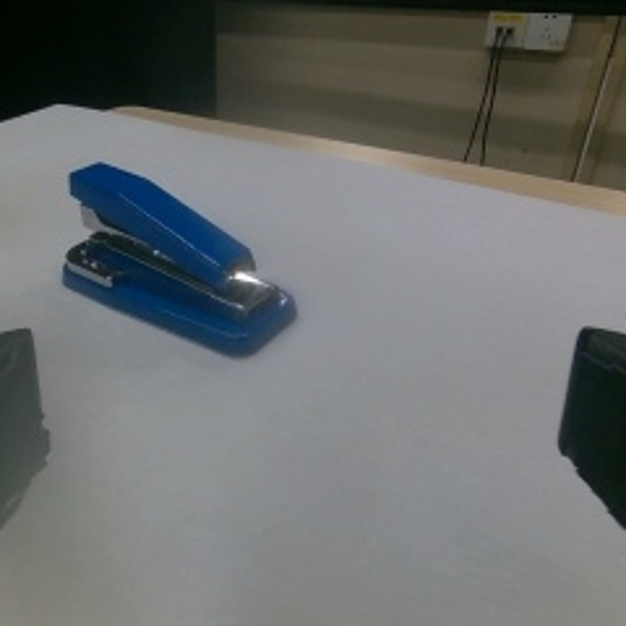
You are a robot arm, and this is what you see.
width of the blue stapler at x=160, y=267?
Around 5.8 centimeters across.
Tell me the distance from the camera to the blue stapler at x=160, y=267.
About 28.4 centimeters from the camera.
